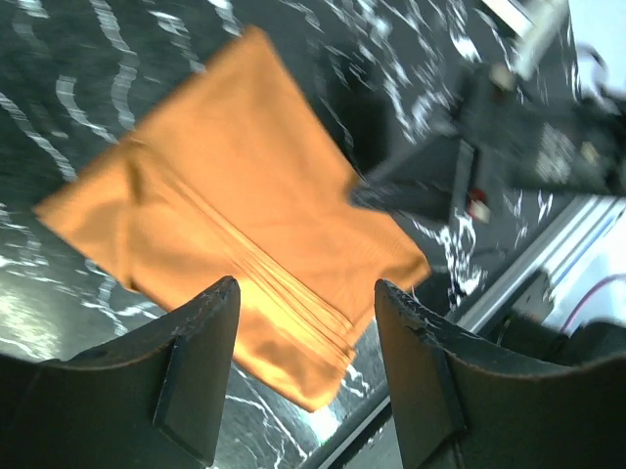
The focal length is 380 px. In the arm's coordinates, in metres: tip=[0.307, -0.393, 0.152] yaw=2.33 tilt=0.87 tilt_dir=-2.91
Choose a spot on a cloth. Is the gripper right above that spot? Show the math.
Cloth: pixel (229, 183)
Going straight down, the gripper lands at: (212, 241)
Gap right in the picture ≈ 0.012 m
Gap up in the picture ≈ 0.039 m
Picture right, in the arm's axes = (cos(yaw), sin(yaw)) = (cos(2.33), sin(2.33)) = (-0.688, 0.725)
Picture up, in the arm's axes = (-sin(yaw), cos(yaw)) = (-0.725, -0.688)
Move = gap right × picture right + gap up × picture up = 0.012 × (-0.688, 0.725) + 0.039 × (-0.725, -0.688) = (-0.037, -0.018) m
New position = tip + move = (0.307, -0.393) + (-0.037, -0.018) = (0.270, -0.411) m
Distance to move = √((-0.037)² + (-0.018)²) = 0.041 m
Lined up (within 0.02 m)? 0.041 ≥ 0.02, so no
